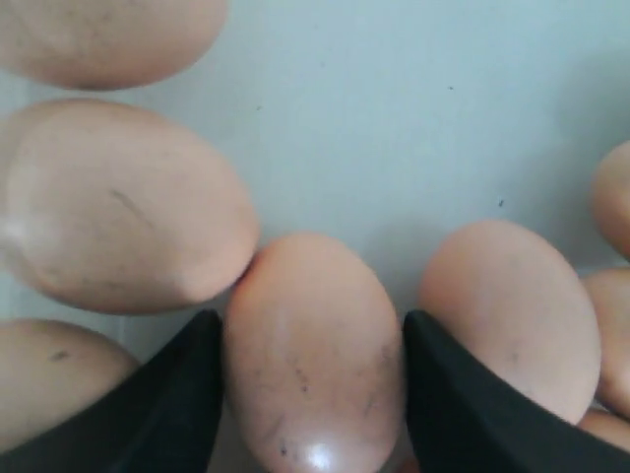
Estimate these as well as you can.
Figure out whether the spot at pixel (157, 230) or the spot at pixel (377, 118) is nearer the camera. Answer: the spot at pixel (157, 230)
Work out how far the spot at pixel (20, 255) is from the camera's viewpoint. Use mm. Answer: 86 millimetres
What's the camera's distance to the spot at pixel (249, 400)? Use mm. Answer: 97 millimetres
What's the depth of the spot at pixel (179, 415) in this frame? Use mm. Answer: 86 millimetres
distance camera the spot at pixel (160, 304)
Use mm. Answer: 94 millimetres
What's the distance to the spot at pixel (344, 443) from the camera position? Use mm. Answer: 93 millimetres
